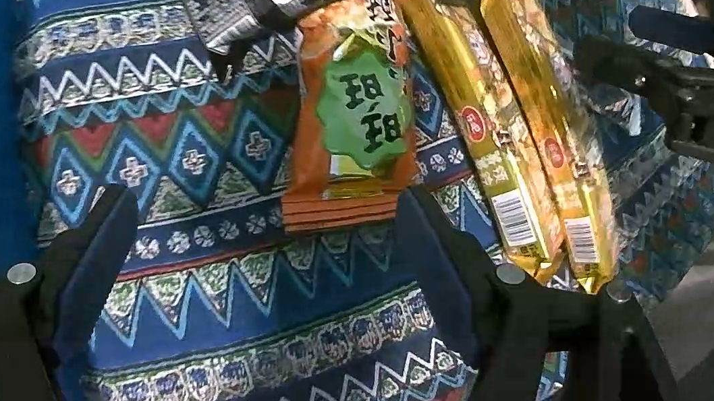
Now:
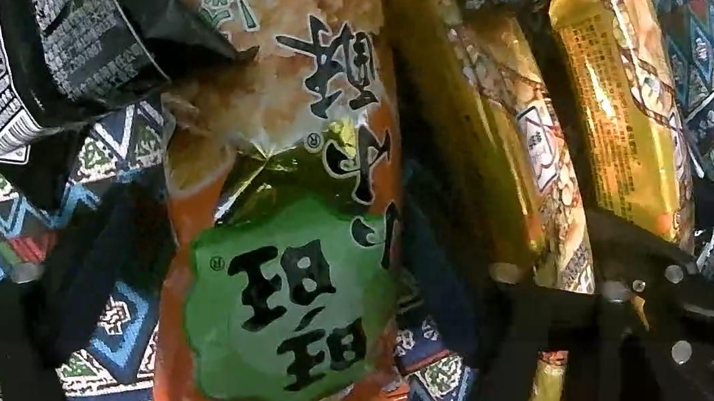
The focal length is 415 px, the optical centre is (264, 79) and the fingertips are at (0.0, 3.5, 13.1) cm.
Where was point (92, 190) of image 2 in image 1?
[251, 78]
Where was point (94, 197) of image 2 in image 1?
[252, 82]
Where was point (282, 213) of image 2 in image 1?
[360, 58]
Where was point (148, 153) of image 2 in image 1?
[282, 59]
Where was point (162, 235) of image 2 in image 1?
[291, 98]
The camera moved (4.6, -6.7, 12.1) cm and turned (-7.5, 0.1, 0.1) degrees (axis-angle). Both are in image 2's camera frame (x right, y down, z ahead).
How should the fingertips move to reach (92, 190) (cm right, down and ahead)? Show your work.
In image 1: (251, 78)
Lens distortion: large, but it mostly cancels out here
With the camera's turn undone = (251, 78) rotated by (7.5, -0.1, -0.1) degrees = (250, 23)
Disparity in y = 23 - 190 = -167 px
Pixels from centre = 23 - 79 = -56 px
Depth = (focal length * move down - pixels from centre * move ahead) / disparity = (415 * (-6.7) - (-56) * 12.1) / (-167) = (-2780.5 - (-677.6)) / (-167) = -2102.9 / (-167) = 12.6 cm
Right of the camera: about -5.7 cm
Down from the camera: about 3.7 cm
Offset = (right, down, depth) - fingertips = (-5.7, 3.7, 12.6) - (0.0, 3.5, 13.1) = (-5.7, 0.2, -0.5) cm
Between the fingers? no
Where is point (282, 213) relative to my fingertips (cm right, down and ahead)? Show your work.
In image 1: (360, 58)
Lens distortion: small
With the camera's turn undone = (360, 58) rotated by (7.5, -0.1, -0.1) degrees = (361, 3)
Disparity in y = 3 - 213 = -210 px
Pixels from centre = 3 - 79 = -76 px
Depth = (focal length * move down - pixels from centre * move ahead) / disparity = (415 * (-6.7) - (-76) * 12.1) / (-210) = (-2780.5 - (-919.6)) / (-210) = -1860.9 / (-210) = 8.9 cm
Right of the camera = (x - centre x) * depth / focal length = (282 - 264) * 8.9 / 415 = 0.4 cm
Down from the camera = (y - centre y) * depth / focal length = (213 - 79) * 8.9 / 415 = 2.9 cm
Offset = (right, down, depth) - fingertips = (0.4, 2.9, 8.9) - (0.0, 3.5, 13.1) = (0.4, -0.6, -4.2) cm
Between the fingers? maybe
